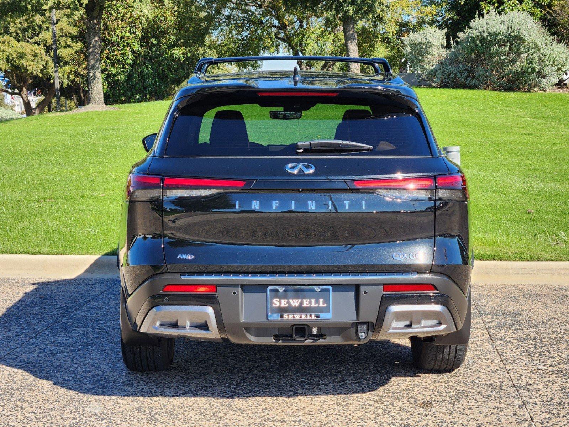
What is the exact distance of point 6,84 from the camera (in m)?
57.5

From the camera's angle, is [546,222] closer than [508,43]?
Yes

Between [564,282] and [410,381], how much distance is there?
354 cm

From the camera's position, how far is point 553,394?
3.99 metres

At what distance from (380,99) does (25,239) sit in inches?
230

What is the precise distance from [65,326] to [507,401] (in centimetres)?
349

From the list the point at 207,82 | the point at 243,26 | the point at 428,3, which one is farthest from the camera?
the point at 428,3

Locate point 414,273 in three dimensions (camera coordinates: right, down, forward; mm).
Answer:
(678, 311, 3453)

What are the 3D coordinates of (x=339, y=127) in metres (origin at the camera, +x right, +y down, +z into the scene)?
(0.32, -0.50, 3.86)

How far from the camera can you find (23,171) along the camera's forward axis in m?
13.4

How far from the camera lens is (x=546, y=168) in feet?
43.9

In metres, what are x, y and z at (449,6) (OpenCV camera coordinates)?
(10.51, -13.15, 42.03)

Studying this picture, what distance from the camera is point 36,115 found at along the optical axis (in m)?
28.3

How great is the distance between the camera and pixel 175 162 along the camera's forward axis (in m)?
3.56

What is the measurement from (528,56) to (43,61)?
107ft

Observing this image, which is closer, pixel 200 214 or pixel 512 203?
pixel 200 214

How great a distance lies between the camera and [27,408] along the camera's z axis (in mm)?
3791

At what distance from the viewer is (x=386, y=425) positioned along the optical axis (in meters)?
3.55

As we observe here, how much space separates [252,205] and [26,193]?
29.2 ft

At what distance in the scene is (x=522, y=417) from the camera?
3658 millimetres

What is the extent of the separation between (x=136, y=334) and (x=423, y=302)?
1666mm

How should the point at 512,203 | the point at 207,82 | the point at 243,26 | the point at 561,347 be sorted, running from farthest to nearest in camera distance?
the point at 243,26 > the point at 512,203 > the point at 561,347 > the point at 207,82

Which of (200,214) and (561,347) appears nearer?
(200,214)
